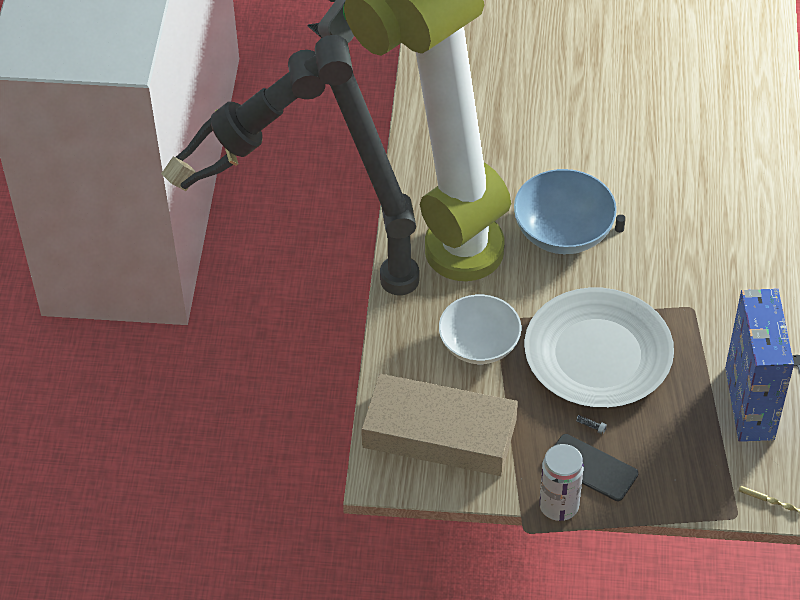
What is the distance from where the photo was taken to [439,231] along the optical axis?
3343 mm

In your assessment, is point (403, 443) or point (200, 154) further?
point (200, 154)

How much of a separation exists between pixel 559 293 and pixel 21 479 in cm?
121.7

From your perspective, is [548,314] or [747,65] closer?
[548,314]

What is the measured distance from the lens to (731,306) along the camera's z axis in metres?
3.36

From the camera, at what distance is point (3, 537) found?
3819 mm

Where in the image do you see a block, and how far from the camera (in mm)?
[177,172], 3083 mm

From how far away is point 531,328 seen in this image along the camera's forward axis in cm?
330.9

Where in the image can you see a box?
(759, 364)

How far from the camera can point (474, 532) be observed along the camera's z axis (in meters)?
3.81

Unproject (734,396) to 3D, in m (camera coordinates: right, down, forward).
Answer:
(0.552, 0.159, 3.207)

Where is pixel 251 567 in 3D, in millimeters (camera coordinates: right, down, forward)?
(-288, 519, 3771)

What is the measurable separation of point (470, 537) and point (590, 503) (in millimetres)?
720

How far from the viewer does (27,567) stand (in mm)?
3777

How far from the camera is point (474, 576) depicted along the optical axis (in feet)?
12.31

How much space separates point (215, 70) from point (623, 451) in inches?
60.75

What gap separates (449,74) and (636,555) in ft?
3.79

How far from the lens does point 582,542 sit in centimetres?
379.6

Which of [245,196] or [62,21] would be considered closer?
[62,21]
